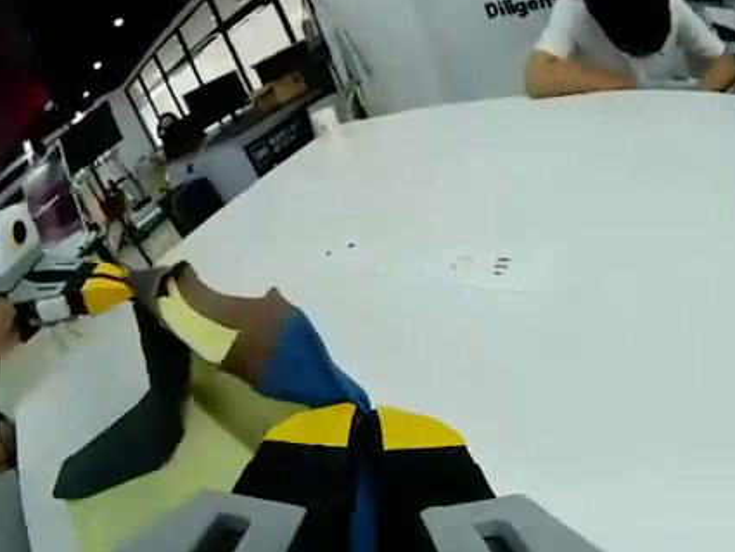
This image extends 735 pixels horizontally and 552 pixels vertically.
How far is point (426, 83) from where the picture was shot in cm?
231.6

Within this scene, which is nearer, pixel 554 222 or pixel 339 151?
pixel 554 222

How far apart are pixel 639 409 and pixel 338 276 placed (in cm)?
34.5

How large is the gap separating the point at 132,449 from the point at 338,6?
9.176 feet

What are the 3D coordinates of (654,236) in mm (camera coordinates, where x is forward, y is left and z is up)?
(284, -291, 30)

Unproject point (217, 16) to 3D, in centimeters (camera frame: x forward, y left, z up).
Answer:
(333.2, 182.8, 312.5)

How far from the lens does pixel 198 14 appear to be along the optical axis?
338.3 cm

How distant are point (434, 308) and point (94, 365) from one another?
543 mm

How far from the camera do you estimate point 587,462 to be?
0.177 m

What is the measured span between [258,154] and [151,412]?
2149 mm

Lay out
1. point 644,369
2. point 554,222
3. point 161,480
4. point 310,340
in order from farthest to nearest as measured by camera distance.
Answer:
point 554,222 > point 161,480 > point 644,369 > point 310,340

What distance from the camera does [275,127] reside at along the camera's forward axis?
2.230 m

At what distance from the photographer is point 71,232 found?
67.2cm

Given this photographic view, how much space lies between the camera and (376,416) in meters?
0.104

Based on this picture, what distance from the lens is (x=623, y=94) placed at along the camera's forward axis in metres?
0.558

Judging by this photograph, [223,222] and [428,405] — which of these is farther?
[223,222]

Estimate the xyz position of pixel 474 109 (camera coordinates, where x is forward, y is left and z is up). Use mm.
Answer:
(754, -253, 377)

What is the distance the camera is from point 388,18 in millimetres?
2067

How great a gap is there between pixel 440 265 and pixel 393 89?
2.449m

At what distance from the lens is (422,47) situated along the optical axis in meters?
2.141

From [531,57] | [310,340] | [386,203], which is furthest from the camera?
[531,57]

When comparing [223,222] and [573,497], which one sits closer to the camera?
[573,497]

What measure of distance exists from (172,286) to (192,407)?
0.183 meters
